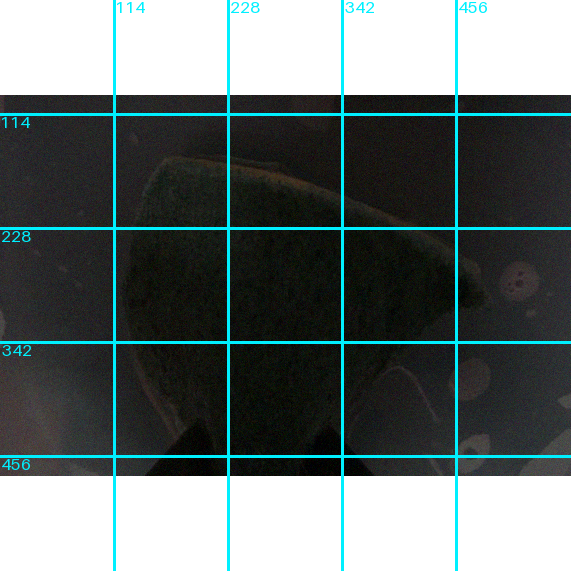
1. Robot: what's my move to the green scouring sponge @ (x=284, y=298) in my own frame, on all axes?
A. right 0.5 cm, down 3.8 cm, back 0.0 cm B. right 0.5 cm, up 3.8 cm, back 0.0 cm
B
